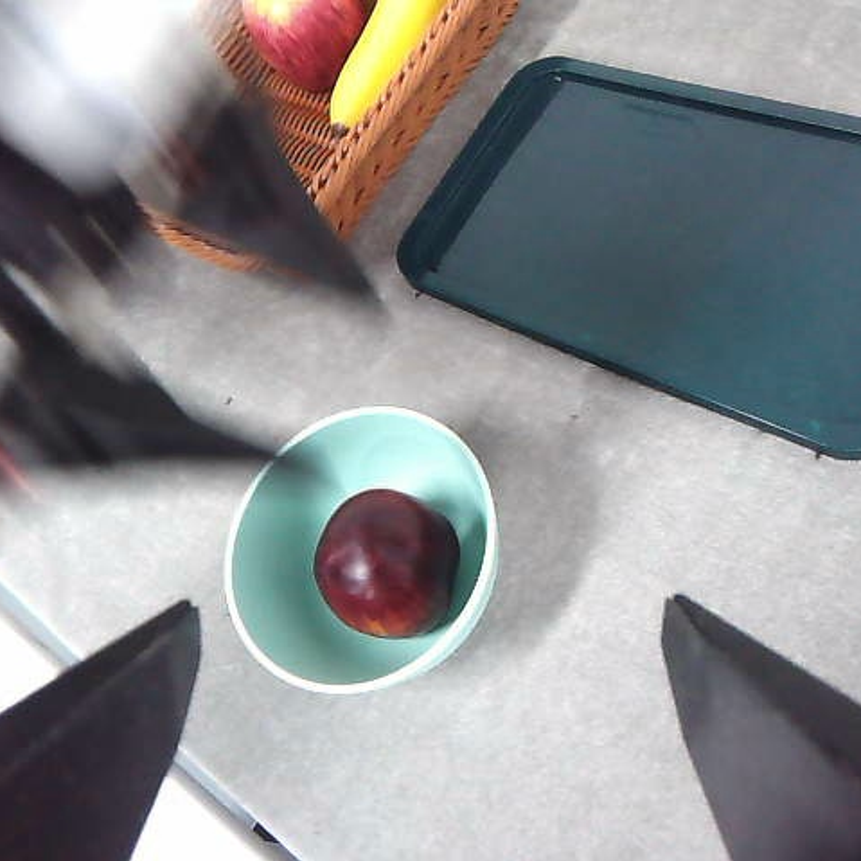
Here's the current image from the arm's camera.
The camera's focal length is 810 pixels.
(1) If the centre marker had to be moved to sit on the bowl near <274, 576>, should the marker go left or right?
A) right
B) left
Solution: B
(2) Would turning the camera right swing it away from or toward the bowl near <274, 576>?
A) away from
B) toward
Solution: A
